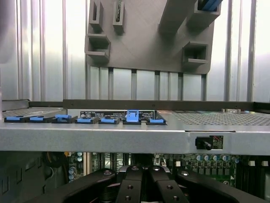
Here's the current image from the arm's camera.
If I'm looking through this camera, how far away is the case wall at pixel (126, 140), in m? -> 0.116 m.
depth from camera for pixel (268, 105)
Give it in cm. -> 23.8 cm.
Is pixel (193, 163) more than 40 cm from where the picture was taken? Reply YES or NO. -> NO.
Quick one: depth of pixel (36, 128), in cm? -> 11.7 cm.
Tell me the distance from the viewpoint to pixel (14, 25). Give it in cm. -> 27.4 cm.
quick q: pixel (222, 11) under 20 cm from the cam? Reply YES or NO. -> NO.
